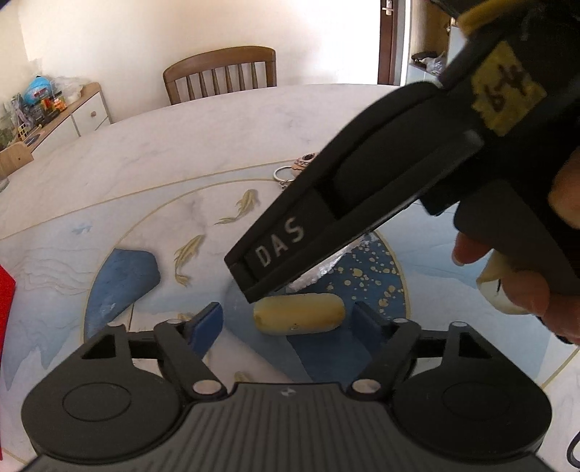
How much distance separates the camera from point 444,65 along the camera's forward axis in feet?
5.861

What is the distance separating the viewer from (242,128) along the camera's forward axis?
35.3cm

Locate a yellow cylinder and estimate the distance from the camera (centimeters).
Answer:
(298, 313), 14.6 centimeters

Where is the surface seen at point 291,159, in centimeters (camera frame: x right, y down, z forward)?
(0.5, -8.9, 28.8)

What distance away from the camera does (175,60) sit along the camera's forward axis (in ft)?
2.880

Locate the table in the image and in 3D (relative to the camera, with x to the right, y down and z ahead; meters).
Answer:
(181,145), at (-0.144, -0.131, 0.336)

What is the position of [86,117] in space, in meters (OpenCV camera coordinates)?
(-0.771, -0.474, 0.749)

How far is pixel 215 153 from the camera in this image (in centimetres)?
31.0

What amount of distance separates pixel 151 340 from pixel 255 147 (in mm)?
271

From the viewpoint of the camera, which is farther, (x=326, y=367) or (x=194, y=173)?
(x=194, y=173)

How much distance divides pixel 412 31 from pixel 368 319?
10.382 feet

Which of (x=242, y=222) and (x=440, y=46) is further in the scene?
(x=440, y=46)

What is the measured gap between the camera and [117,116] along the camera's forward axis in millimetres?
967

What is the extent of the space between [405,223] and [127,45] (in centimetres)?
122.5

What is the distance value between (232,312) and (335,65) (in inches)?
49.47

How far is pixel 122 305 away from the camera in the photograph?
0.574 feet

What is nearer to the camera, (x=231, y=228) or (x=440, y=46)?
(x=231, y=228)

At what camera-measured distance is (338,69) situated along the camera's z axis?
106.7cm

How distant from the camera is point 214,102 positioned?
0.444m
